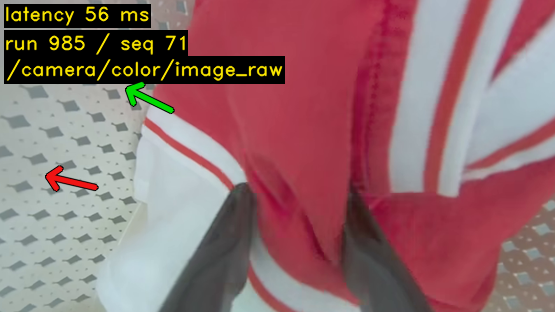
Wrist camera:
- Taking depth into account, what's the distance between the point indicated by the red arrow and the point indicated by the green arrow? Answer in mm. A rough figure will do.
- roughly 50 mm
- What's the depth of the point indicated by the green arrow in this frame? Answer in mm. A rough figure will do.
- roughly 163 mm
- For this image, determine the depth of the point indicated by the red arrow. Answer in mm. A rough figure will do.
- roughly 153 mm
